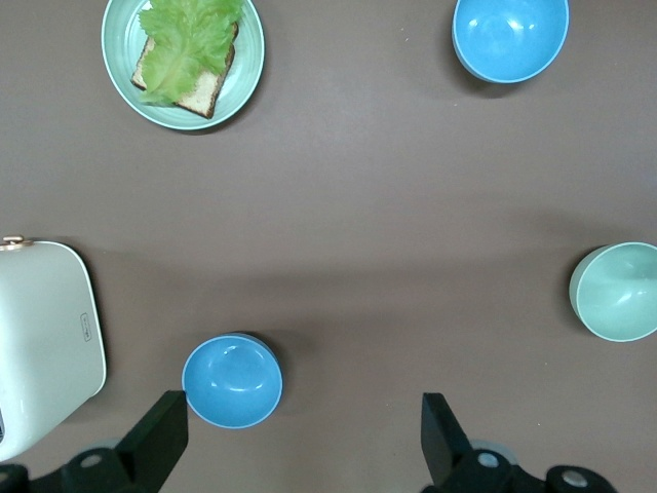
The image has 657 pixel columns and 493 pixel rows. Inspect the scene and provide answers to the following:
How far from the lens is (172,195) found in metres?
0.545

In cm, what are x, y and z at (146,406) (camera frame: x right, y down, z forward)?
(-28.4, 23.8, 60.4)

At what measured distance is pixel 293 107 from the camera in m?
0.524

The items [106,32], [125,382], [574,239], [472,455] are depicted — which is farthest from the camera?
[125,382]

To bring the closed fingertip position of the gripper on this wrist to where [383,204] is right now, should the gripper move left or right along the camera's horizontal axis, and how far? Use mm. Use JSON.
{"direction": "right", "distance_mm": 81}

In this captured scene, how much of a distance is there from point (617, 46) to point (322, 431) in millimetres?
673

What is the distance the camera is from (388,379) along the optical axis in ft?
1.958

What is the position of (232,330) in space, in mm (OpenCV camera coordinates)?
(-145, 116, 582)

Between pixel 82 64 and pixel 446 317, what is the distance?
0.601 metres

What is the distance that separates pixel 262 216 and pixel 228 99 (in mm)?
157

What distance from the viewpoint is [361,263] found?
1.849 feet

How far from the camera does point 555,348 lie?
23.24 inches

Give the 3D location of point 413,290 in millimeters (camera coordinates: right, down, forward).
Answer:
(117, 56, 571)

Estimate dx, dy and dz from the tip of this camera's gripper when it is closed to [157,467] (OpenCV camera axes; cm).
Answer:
(-4.5, 0.6, -3.9)

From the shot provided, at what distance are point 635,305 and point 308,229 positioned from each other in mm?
480

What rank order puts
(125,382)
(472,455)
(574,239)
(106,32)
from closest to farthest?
(472,455) < (106,32) < (574,239) < (125,382)

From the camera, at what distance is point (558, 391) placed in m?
0.603

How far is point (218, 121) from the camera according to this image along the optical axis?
50.2 cm

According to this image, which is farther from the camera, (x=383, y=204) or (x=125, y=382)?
(x=125, y=382)

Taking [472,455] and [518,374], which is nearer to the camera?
[472,455]

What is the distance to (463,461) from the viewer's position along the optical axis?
10.7 centimetres

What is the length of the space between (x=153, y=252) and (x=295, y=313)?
0.218m

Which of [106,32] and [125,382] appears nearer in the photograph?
[106,32]

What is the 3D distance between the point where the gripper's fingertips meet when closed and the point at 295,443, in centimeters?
51.3

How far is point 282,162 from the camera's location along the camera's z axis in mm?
537

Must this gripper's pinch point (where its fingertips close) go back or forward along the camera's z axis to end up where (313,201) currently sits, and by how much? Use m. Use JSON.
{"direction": "forward", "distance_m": 0.383}

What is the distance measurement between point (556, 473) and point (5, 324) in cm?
49.7
